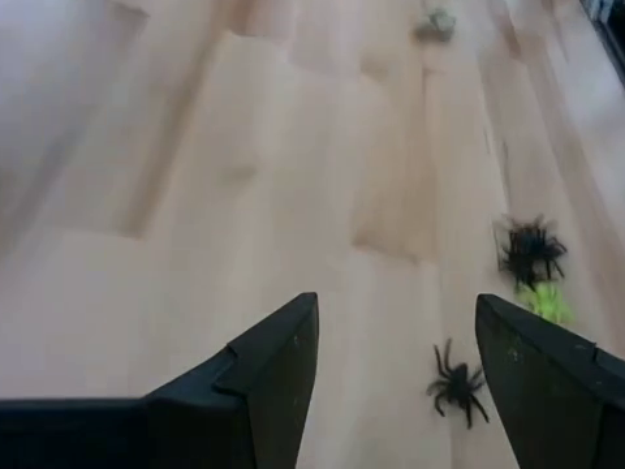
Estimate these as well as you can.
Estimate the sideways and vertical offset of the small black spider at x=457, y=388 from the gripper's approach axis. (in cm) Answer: The gripper should go 3.0 cm to the right and 6.2 cm down.
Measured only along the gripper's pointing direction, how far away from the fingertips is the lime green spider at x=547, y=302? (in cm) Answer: It's 8.8 cm.
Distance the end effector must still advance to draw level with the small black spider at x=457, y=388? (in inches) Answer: 1.8 in more.
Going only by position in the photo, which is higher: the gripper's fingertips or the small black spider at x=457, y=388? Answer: In the photo, the gripper's fingertips appear higher than the small black spider at x=457, y=388.
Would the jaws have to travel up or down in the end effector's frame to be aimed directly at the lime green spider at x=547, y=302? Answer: In gripper coordinates, pointing straight at the lime green spider at x=547, y=302 requires the gripper to move down.
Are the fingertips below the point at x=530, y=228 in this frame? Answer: Yes.
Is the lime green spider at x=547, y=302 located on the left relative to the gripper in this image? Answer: No
